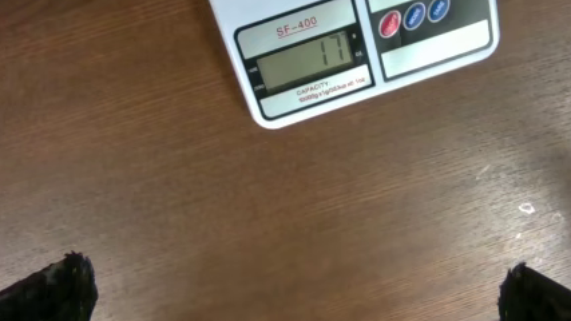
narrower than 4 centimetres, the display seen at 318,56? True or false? true
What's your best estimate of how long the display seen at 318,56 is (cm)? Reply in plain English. It's about 5.1 centimetres long.
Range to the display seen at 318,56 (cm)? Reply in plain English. The display seen at 318,56 sits about 24.4 centimetres away.
